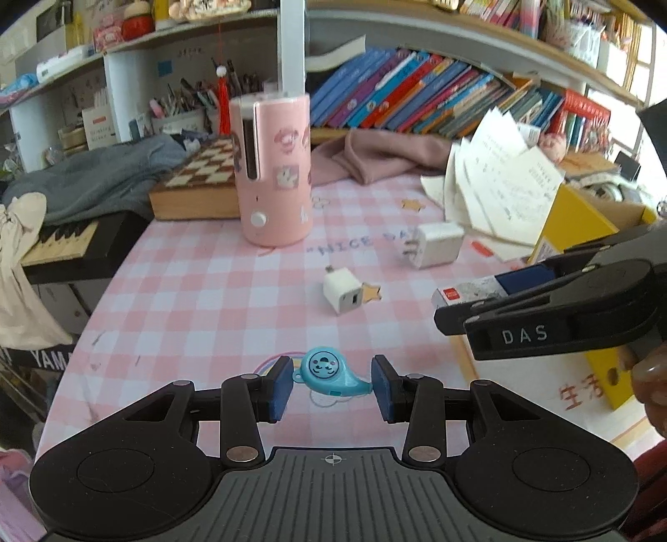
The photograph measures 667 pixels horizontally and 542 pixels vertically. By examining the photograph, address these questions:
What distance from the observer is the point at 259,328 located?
0.856 ft

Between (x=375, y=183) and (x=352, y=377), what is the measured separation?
15.85 inches

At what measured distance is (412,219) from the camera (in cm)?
40.3

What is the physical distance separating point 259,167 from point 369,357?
7.90 inches

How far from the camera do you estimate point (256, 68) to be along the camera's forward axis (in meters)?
0.638

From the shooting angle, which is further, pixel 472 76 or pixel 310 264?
pixel 472 76

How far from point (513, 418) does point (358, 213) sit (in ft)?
1.188

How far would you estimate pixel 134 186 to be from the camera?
387 millimetres

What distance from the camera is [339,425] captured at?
0.658ft

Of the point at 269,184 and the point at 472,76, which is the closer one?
the point at 269,184

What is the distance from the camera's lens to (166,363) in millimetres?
227

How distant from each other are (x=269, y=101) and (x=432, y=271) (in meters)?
0.237

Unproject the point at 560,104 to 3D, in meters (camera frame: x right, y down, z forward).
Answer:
(0.574, -0.466, 0.531)

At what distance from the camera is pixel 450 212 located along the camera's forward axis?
417 millimetres

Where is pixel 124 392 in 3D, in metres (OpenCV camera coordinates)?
(-0.173, 0.086, 0.202)

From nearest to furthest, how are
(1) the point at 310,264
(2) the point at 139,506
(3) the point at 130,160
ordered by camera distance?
(2) the point at 139,506, (1) the point at 310,264, (3) the point at 130,160

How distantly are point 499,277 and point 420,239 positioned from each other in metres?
0.110

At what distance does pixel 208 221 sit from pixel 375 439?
1.114ft

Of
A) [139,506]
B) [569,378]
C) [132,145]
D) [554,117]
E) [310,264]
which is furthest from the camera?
[554,117]

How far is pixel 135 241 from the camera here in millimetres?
374

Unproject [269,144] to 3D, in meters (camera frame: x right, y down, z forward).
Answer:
(-0.062, -0.134, 0.265)

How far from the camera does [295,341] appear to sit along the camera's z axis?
25.2cm
